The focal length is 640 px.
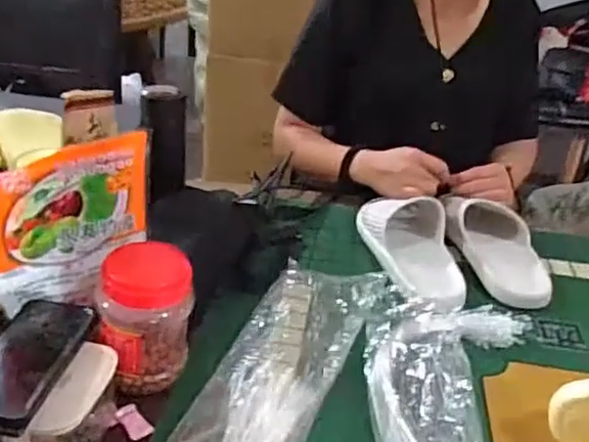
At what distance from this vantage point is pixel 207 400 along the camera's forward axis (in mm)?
619

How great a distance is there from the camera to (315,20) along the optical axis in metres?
1.10

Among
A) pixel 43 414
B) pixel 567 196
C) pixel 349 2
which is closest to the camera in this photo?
pixel 43 414

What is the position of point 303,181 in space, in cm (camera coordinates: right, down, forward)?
(1.5, -6.9, 111.4)

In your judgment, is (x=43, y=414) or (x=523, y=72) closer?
(x=43, y=414)

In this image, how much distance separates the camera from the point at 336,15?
3.581 feet

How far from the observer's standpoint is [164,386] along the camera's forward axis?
65.1cm

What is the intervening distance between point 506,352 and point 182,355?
37.2cm

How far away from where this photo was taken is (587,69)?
90.56 inches

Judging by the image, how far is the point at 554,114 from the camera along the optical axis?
2344 millimetres

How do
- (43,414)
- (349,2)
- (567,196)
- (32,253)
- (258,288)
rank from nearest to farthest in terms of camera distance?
(43,414) < (32,253) < (258,288) < (349,2) < (567,196)

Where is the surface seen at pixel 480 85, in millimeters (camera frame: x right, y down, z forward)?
(323, -236, 1125)

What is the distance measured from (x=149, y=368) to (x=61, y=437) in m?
0.12

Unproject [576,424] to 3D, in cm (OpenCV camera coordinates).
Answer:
(26.2, 18.9, 60.3)

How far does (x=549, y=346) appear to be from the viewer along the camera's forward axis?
2.513ft

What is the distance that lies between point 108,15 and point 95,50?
83 mm

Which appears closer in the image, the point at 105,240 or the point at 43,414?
the point at 43,414

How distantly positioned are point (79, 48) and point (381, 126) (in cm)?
76.6

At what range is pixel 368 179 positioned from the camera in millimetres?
985

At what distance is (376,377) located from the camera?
65.6cm

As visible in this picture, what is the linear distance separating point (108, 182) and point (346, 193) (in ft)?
1.76

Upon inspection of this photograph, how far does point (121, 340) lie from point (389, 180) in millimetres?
508

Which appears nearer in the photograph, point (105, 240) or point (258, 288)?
point (105, 240)
